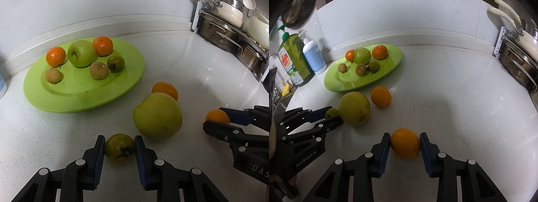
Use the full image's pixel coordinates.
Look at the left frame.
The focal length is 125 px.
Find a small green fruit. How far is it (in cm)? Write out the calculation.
Position in the image: (118, 147)
Opposite edges: (119, 133), (119, 162)
Size in pixels = 162 - 133 = 29 px
Actual size ≈ 2.6 cm
Depth = focal length * actual size / size in pixels = 125 * 2.6 / 29 = 11.2 cm
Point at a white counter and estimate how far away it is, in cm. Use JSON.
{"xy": [19, 152], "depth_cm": 11.8}
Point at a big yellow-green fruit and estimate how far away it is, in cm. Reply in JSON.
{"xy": [157, 118], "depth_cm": 10.6}
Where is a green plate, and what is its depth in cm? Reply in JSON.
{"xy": [72, 99], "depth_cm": 15.6}
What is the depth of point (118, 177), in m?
0.110
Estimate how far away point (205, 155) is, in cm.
11.9
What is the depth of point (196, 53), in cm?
28.2
